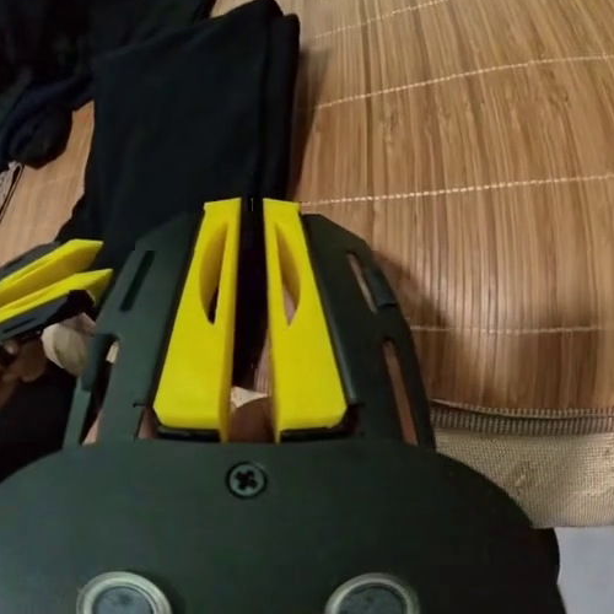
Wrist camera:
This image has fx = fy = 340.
From this vantage point, how far off is the surface at (493, 305)? Give it in centimeters. Leave out the unit.
16.9
Is the surface at (256, 386) located more distant from the camera compared to the surface at (25, 233)? Reply YES or NO.
NO.
I need to know if the surface at (102, 73) is closer than 40 cm to the camera. Reply YES or NO.
YES.
distance the surface at (102, 73) and the surface at (442, 435)
Give it in centimeters. Leave out the unit.
41.6
Between the surface at (323, 351) and the surface at (25, 233), what's the distance? Give it in centimeters. Leave out the unit.
63.6
What's the camera depth reading for the surface at (323, 351)? Give it in centimeters. Leave out the unit.
7.8
If I'm looking through this camera, how far away is the surface at (136, 215)? Give it in centimeters. Leave out the unit.
25.4
